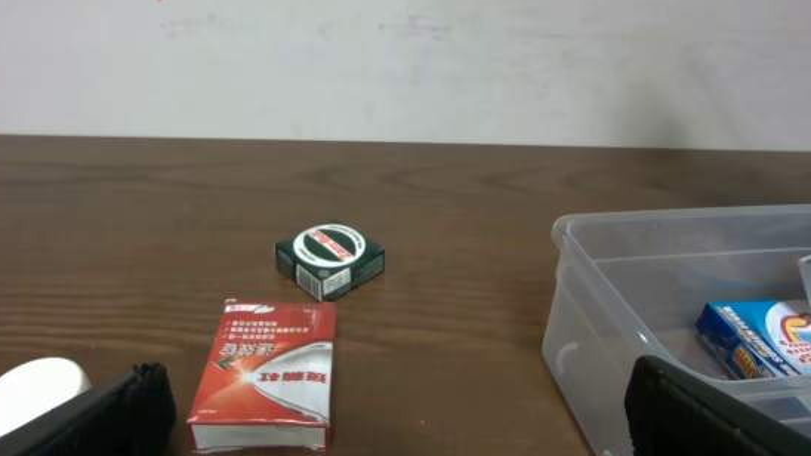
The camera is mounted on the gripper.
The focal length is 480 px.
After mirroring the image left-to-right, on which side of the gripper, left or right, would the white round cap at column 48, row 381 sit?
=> right
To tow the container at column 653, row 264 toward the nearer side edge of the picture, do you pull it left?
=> no
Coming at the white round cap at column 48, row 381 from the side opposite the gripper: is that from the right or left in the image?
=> left
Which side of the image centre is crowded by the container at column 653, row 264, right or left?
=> right
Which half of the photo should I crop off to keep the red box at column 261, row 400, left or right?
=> right
